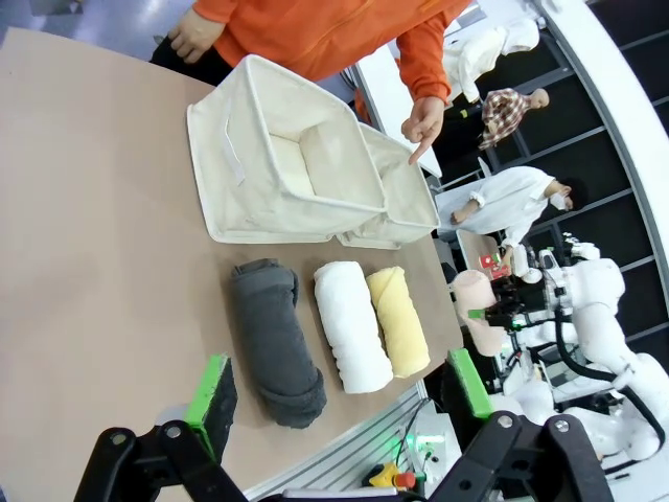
(1) Whats the length of the white terry towel at [342, 293]
Use inches.
Solution: About 8.1 inches.
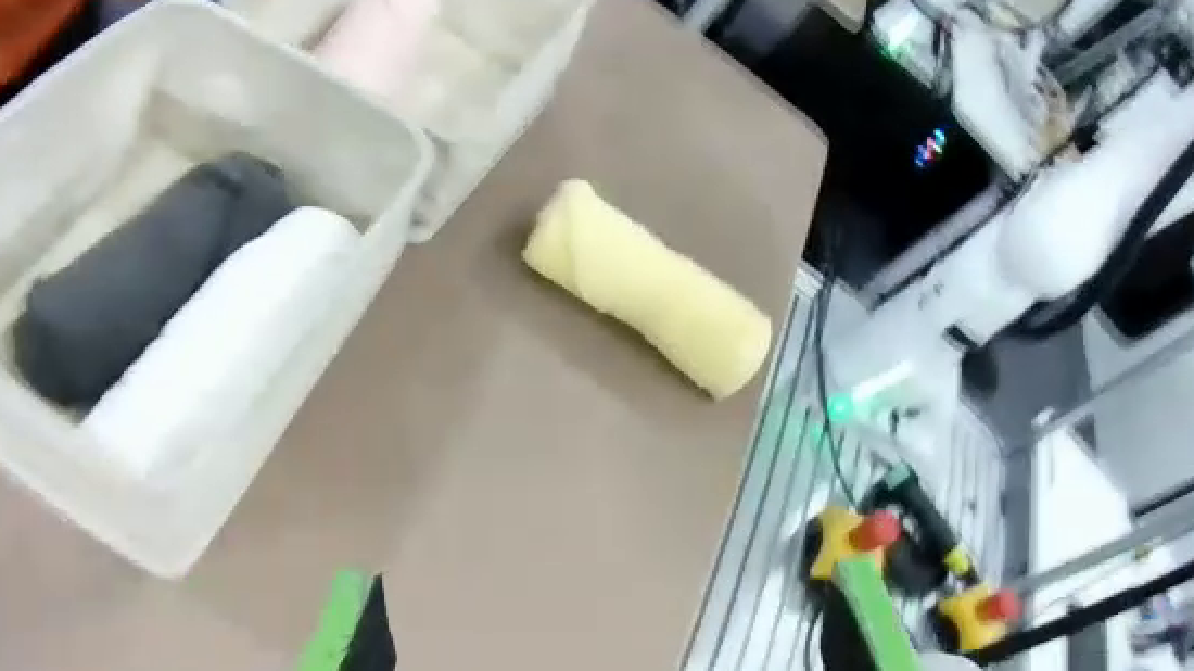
(2) Whats the length of the yellow towel at [585, 246]
Use inches.
Solution: About 8.3 inches.
